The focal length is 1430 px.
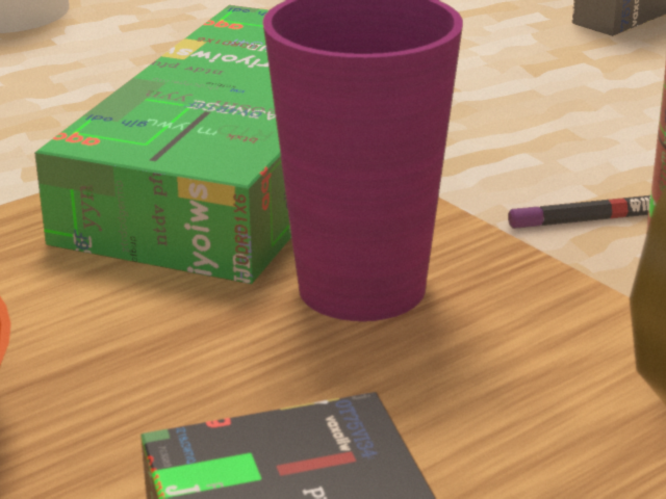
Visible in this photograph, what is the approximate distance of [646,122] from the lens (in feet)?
2.22

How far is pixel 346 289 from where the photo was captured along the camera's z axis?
0.52 metres

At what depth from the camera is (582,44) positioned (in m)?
0.77

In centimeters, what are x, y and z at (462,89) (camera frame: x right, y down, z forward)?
(6.5, -8.0, 71.2)

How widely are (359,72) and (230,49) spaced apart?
0.19m

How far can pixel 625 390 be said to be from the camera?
48.2cm

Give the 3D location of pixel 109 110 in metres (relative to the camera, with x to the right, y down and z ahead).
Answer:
(-0.091, -0.057, 0.586)

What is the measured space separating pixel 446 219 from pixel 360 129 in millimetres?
124

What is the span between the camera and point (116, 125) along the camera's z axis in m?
0.57

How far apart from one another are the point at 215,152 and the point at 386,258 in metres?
0.09

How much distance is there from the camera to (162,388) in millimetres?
486

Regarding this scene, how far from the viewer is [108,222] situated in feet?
1.82

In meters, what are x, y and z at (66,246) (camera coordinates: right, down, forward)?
(-0.106, -0.001, 0.570)

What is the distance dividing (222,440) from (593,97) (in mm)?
359

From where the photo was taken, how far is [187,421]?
0.47m

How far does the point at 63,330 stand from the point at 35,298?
0.086ft

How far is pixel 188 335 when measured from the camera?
0.52 meters
